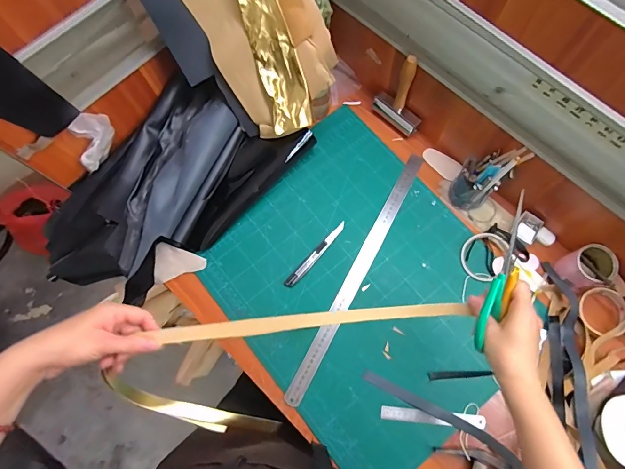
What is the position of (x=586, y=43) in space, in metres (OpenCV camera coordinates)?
(0.315, -0.217, 0.421)

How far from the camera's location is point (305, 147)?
2.375ft

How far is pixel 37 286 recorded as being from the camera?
1.424 metres

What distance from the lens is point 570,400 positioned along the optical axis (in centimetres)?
54.4

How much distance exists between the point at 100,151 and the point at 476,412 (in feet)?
2.604

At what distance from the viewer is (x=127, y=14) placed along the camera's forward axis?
591mm

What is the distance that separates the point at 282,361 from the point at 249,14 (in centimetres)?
54.9

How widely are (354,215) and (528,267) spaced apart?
1.084 feet

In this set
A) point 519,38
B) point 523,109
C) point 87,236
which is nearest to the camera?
point 519,38

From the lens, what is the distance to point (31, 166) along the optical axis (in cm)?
64.1

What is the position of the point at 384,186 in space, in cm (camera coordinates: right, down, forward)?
(14.3, -9.2, 71.7)

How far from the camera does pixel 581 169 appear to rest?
562 millimetres

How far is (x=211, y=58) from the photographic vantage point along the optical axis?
63.9cm

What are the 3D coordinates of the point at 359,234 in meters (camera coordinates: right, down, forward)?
(0.091, 0.002, 0.684)

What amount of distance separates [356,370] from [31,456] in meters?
0.854

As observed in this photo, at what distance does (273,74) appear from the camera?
2.075ft

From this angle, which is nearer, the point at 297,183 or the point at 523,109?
the point at 523,109

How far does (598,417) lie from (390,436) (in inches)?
12.35

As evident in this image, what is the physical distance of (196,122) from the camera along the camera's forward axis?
2.235 feet

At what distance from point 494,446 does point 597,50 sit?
0.563 metres

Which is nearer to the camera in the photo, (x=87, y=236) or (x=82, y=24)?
(x=82, y=24)

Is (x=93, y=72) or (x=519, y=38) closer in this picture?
(x=519, y=38)

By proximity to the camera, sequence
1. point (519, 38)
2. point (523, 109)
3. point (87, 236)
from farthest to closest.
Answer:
point (87, 236) > point (523, 109) > point (519, 38)
